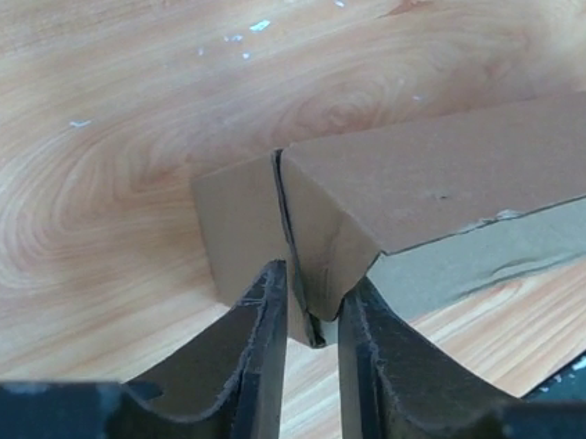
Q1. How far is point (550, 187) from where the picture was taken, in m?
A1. 0.146 m.

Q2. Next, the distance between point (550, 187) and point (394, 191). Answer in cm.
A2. 4.0 cm.

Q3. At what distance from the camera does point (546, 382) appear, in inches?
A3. 12.1 in.

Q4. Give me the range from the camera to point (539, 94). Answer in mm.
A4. 296 mm.

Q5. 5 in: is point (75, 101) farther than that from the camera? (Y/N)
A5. Y.

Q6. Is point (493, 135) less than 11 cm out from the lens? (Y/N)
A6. N.

